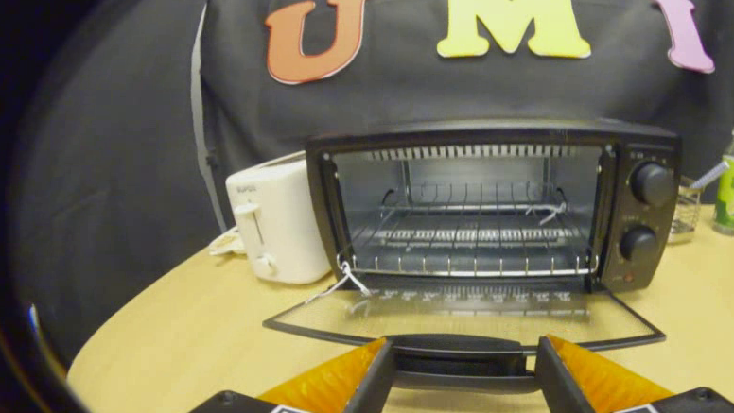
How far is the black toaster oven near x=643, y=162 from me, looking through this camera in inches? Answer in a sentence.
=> The photo places the black toaster oven near x=643, y=162 at a depth of 6.2 inches.
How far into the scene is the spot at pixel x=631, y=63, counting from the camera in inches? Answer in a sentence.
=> The camera is separated from the spot at pixel x=631, y=63 by 16.2 inches.
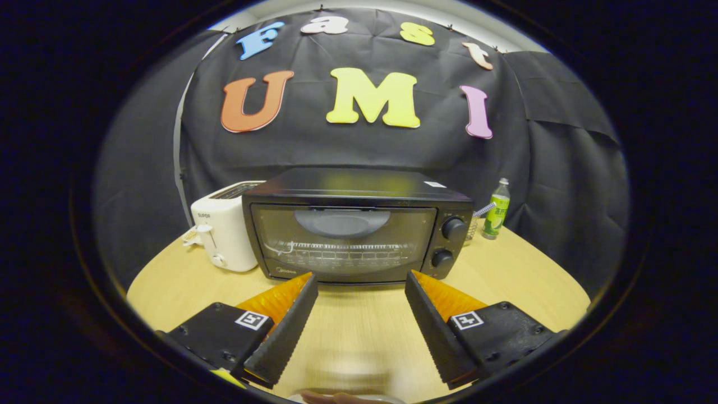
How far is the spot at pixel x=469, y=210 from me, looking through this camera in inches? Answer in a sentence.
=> The photo places the spot at pixel x=469, y=210 at a depth of 8.7 inches.
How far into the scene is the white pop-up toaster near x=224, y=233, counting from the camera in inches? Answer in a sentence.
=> The camera is separated from the white pop-up toaster near x=224, y=233 by 9.4 inches.
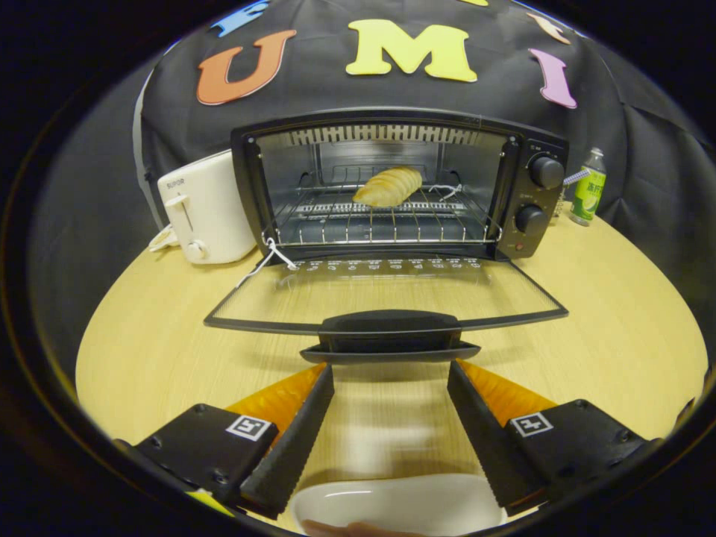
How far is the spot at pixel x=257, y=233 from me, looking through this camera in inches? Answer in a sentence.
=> The photo places the spot at pixel x=257, y=233 at a depth of 9.5 inches.
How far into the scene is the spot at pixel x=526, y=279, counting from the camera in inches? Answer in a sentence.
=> The camera is separated from the spot at pixel x=526, y=279 by 9.0 inches.
